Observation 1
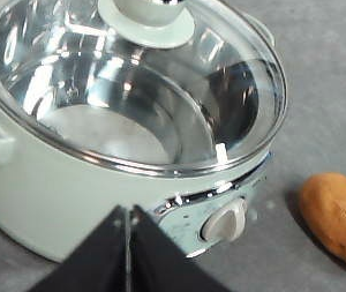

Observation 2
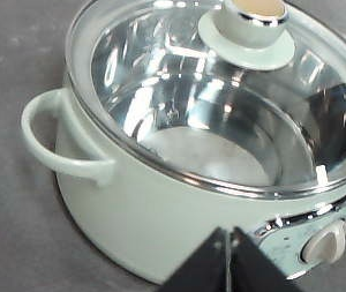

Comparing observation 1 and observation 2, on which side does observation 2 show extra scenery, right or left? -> left
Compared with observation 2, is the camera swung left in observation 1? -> no
